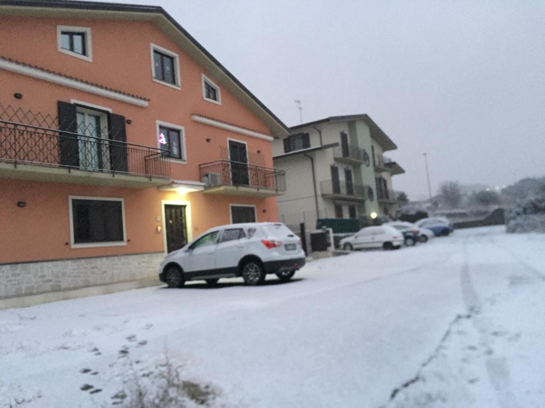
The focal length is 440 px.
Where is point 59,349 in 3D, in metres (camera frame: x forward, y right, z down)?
(5.54, -2.68, 1.84)

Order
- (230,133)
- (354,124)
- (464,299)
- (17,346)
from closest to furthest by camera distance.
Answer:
(17,346) < (464,299) < (230,133) < (354,124)

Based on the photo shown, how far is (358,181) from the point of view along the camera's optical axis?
35594mm

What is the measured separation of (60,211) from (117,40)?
639 centimetres

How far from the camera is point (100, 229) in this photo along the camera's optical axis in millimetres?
13180

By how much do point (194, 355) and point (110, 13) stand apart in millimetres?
13012

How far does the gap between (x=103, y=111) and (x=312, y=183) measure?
18.1 m

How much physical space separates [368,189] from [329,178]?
715 cm

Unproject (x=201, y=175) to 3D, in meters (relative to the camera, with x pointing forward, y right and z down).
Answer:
(17.20, -2.78, -1.12)

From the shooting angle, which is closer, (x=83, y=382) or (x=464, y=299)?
(x=83, y=382)

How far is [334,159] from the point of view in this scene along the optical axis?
102 ft

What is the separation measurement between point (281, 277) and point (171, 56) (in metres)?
10.3

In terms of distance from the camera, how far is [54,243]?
11.9m

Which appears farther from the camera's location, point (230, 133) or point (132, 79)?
point (230, 133)

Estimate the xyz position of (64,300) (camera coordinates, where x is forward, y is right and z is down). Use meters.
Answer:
(11.20, -5.31, 2.48)

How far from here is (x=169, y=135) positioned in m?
16.2

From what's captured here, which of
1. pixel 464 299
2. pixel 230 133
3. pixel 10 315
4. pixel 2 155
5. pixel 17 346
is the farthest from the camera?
pixel 230 133

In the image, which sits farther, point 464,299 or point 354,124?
point 354,124

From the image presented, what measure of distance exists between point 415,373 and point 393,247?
767 inches

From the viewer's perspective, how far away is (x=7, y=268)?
1081cm

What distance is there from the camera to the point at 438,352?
4977 mm

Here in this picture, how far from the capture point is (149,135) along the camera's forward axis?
50.0ft

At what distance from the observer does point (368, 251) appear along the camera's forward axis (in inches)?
922
